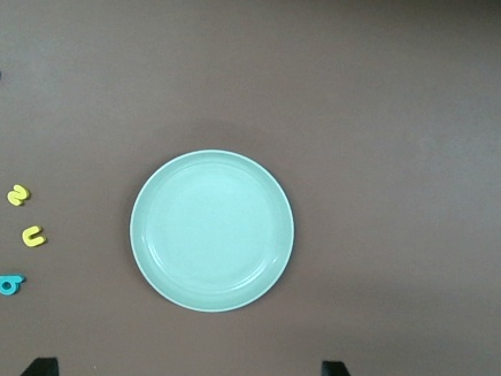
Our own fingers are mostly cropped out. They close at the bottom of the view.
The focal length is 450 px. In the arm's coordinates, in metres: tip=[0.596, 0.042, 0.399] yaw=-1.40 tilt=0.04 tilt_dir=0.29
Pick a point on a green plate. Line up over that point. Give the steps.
Green plate: pixel (212, 217)
Where the gripper would land: (213, 233)
Error right in the image ~ -0.003 m
Error up in the image ~ 0.020 m
Image right, in the arm's axes = (cos(yaw), sin(yaw)) = (cos(-1.40), sin(-1.40)) = (0.170, -0.985)
Image up, in the arm's axes = (-sin(yaw), cos(yaw)) = (0.985, 0.170)
Move = error right * image right + error up * image up = -0.003 * (0.170, -0.985) + 0.020 * (0.985, 0.170) = (0.019, 0.006) m
Goal = tip + move = (0.596, 0.042) + (0.019, 0.006) = (0.615, 0.048) m
Length of the move = sqrt(0.019**2 + 0.006**2) = 0.01992 m
Already lined up (within 0.02 m)? 0.01992 < 0.02, so yes
